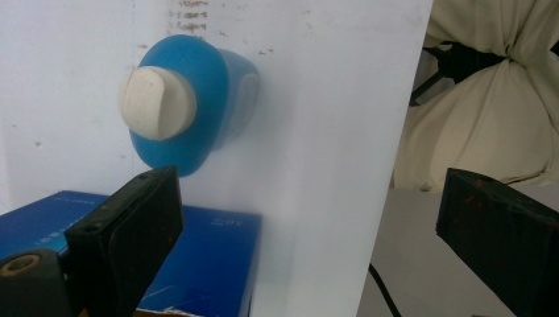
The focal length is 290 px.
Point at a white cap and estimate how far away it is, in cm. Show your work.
Location: (156, 93)
Opposite edges: (119, 103), (195, 103)
Size in the image = 195 - 119 = 76 px
Real size ≈ 3.2 cm
Depth = focal length * real size / size in the image = 290 * 3.2 / 76 = 12.2 cm
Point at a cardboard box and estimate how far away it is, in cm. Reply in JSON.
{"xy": [202, 284], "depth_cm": 21.1}
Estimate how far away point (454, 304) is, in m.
1.114
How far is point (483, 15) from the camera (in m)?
0.432
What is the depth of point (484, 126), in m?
0.442
